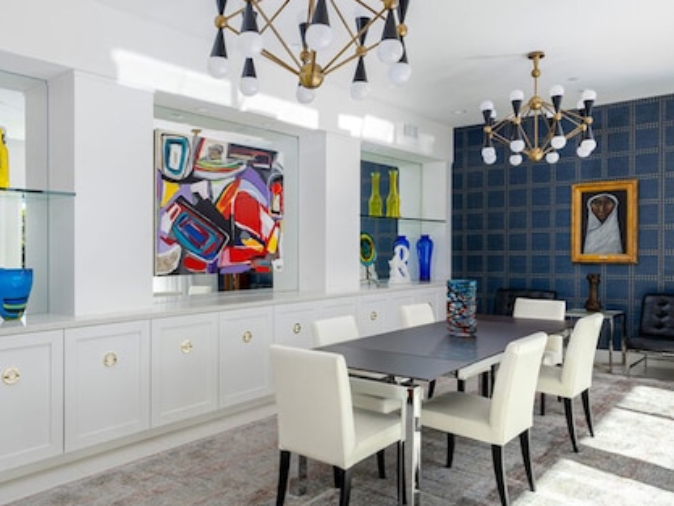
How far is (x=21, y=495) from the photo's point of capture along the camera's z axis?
3005 millimetres

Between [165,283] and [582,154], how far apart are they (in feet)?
12.0

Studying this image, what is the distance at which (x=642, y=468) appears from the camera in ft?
11.4

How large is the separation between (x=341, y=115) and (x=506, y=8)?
210 cm

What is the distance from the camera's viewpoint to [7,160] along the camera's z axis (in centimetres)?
369

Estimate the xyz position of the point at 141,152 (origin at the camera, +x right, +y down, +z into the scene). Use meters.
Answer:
(-1.40, -0.72, 4.01)

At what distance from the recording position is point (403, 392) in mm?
2645

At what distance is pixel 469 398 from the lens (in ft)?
10.8

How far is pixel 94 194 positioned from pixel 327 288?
253cm

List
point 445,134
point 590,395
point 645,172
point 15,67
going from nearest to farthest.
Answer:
point 15,67, point 590,395, point 645,172, point 445,134

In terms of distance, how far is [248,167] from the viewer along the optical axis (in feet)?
17.7

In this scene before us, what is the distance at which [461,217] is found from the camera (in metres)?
7.90

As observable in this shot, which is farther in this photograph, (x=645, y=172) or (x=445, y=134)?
(x=445, y=134)

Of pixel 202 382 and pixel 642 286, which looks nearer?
pixel 202 382

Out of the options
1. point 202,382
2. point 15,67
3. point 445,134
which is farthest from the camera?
point 445,134

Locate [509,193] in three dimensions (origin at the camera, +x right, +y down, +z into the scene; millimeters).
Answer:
(2218, -770, 7481)

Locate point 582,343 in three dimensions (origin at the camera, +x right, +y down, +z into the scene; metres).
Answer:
(1.60, 0.59, 3.81)

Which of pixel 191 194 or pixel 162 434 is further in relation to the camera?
pixel 191 194

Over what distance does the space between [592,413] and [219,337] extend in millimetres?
2997

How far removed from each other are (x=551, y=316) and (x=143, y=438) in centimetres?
356

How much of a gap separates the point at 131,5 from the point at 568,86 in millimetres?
4333

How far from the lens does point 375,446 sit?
2.70m

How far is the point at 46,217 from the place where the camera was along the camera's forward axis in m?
3.87
